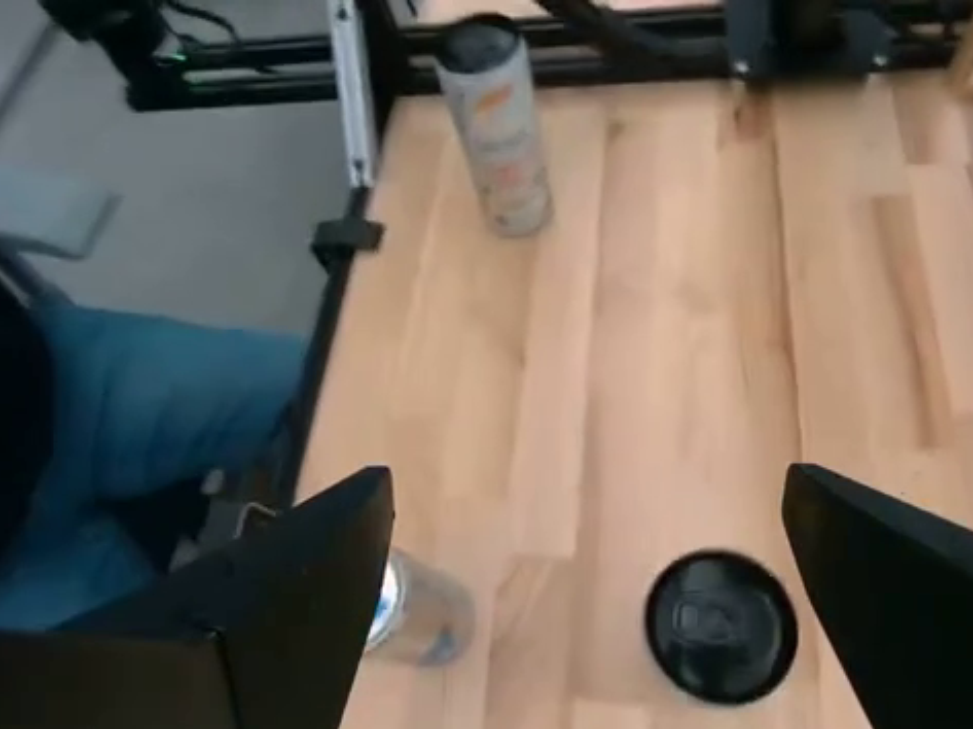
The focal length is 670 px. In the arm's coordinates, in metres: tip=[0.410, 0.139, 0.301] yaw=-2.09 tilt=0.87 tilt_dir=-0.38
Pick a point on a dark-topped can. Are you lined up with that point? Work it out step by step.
Dark-topped can: pixel (723, 622)
Spot straight below the gripper: (637, 665)
Gap right in the picture: about 0.034 m
Gap up in the picture: about 0.000 m
Picture right, in the arm's axes = (cos(yaw), sin(yaw)) = (cos(-2.09), sin(-2.09)) = (-0.496, -0.868)
Picture up, in the arm's axes = (-sin(yaw), cos(yaw)) = (0.868, -0.496)
Move = gap right * picture right + gap up * picture up = 0.034 * (-0.496, -0.868) + 0.000 * (0.868, -0.496) = (-0.017, -0.030) m
Target = tip + move = (0.410, 0.139) + (-0.017, -0.030) = (0.393, 0.109) m
Length of the move = sqrt((-0.017)^2 + (-0.030)^2) = 0.034 m
Lined up (within 0.02 m)? 0.034 >= 0.02, so no
